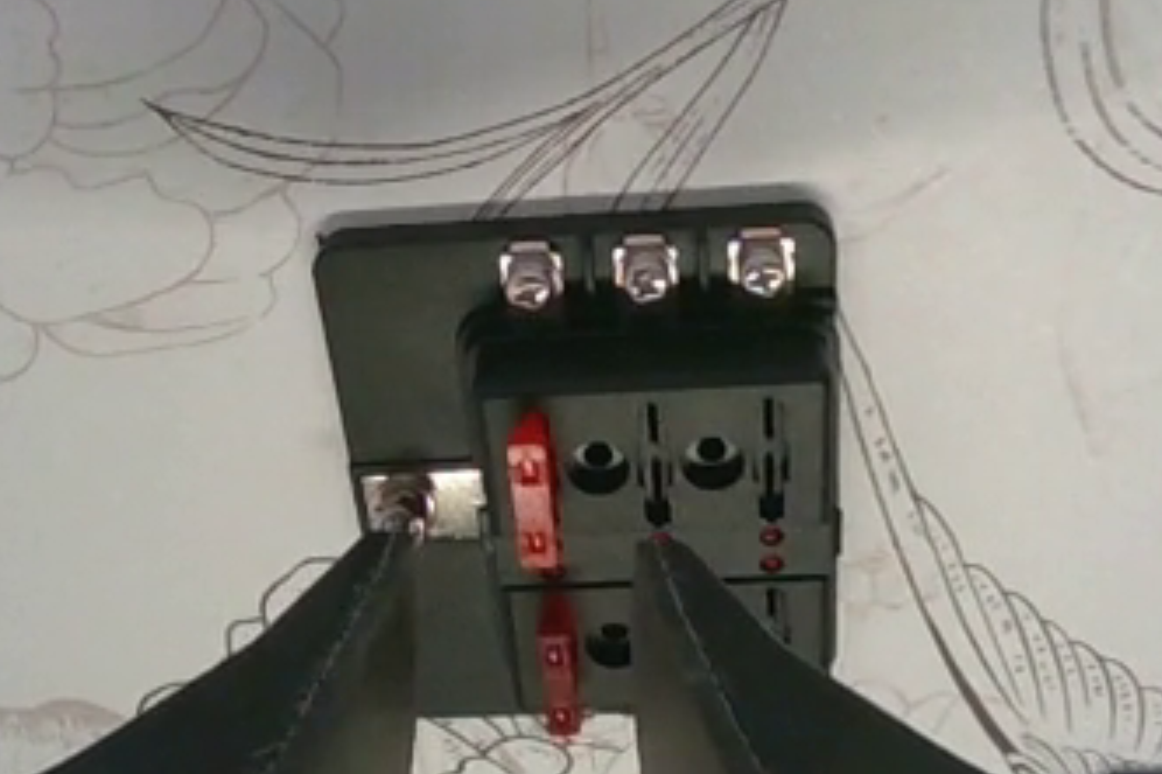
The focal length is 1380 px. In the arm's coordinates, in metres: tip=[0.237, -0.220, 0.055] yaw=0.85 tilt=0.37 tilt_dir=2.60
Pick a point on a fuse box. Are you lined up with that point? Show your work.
Fuse box: pixel (705, 471)
Where the gripper would land: (507, 400)
Gap right in the image ≈ 0.027 m
Gap up in the image ≈ -0.010 m
Image right, in the arm's axes = (cos(yaw), sin(yaw)) = (cos(0.85), sin(0.85)) = (0.660, 0.751)
Image up, in the arm's axes = (-sin(yaw), cos(yaw)) = (-0.751, 0.660)
Move = gap right × image right + gap up × image up = 0.027 × (0.660, 0.751) + (-0.010) × (-0.751, 0.660) = (0.025, 0.014) m
Goal = tip + move = (0.237, -0.220) + (0.025, 0.014) = (0.262, -0.206) m
Length of the move = √(0.025² + 0.014²) = 0.029 m
Lined up (within 0.02 m)? 0.029 ≥ 0.02, so no
